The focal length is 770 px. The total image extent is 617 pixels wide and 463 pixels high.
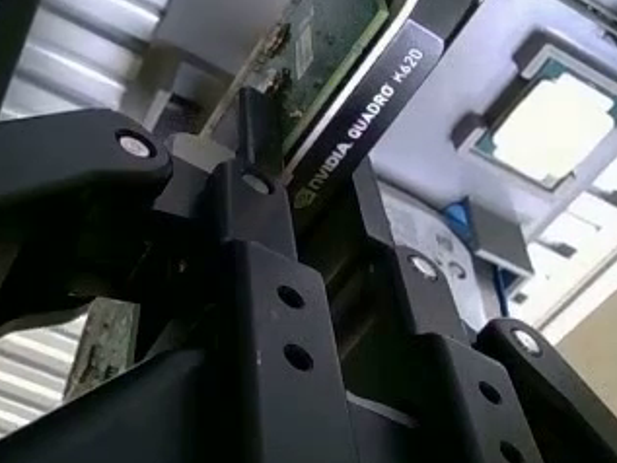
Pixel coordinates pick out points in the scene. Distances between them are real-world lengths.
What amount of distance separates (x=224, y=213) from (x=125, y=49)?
10.20 inches

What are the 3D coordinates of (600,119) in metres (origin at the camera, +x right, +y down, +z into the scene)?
(0.127, -0.049, 0.340)

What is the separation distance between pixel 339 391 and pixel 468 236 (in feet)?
0.989

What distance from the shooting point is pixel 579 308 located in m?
0.444

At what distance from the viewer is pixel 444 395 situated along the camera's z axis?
9.2cm

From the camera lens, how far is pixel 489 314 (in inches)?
13.55

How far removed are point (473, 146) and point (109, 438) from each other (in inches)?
12.04

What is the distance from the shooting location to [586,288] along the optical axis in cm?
43.5

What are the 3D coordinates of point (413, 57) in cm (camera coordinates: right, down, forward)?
(1.7, -2.9, 12.5)

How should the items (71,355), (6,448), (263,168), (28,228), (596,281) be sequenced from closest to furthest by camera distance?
(6,448)
(28,228)
(263,168)
(596,281)
(71,355)

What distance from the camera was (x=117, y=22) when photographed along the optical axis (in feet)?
1.096

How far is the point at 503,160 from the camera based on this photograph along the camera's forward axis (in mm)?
356

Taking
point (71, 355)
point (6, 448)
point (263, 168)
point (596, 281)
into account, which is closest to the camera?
point (6, 448)

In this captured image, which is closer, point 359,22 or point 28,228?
point 28,228

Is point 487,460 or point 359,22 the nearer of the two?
point 487,460

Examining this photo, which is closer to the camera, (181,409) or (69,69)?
(181,409)

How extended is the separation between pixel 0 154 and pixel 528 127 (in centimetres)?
28.9

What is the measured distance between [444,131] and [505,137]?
0.028m

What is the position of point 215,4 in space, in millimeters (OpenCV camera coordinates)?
(-40, -98, 324)

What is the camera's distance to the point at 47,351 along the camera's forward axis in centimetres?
47.5

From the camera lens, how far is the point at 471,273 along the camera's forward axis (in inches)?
14.10

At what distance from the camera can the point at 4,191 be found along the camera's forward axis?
84mm

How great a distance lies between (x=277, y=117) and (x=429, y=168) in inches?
9.48
